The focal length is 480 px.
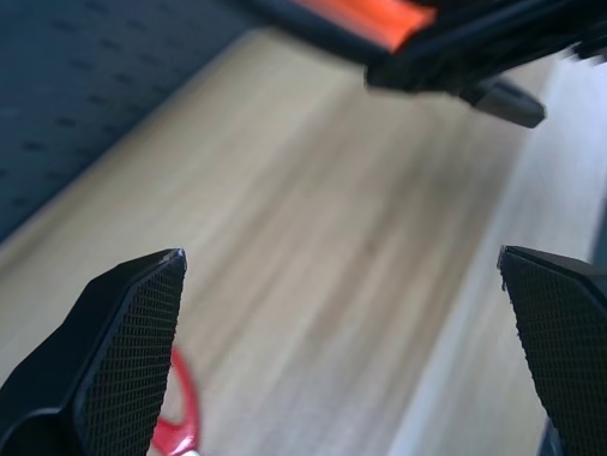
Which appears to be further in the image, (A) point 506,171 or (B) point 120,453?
(A) point 506,171

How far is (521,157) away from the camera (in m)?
0.286

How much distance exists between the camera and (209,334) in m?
0.226

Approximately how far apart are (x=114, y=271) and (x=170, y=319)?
0.017m

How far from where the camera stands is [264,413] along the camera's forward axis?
20.3cm

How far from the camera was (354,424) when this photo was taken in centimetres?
19.9

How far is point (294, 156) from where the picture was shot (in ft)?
0.966

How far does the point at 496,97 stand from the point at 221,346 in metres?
0.163

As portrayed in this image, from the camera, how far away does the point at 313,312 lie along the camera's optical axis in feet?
0.754

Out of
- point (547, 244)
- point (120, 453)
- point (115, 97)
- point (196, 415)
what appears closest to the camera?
point (120, 453)

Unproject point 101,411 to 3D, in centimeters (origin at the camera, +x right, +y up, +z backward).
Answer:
(-2.7, -2.5, -6.4)

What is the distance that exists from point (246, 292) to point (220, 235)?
3.9cm

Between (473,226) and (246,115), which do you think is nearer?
(473,226)

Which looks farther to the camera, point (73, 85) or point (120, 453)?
point (73, 85)

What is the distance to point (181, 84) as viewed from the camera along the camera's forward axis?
0.339 metres

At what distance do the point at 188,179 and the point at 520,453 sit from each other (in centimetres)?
21.9

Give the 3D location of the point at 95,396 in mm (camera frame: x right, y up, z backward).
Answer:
(-27, -22, -62)

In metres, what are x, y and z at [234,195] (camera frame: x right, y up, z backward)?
(-0.040, 0.019, -0.277)

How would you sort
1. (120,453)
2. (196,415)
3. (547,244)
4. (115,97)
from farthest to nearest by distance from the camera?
(115,97) > (547,244) > (196,415) > (120,453)

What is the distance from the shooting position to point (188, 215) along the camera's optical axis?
10.57 inches

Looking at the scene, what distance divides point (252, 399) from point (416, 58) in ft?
0.505

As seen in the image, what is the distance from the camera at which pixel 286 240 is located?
256mm

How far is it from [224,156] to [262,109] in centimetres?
4.9
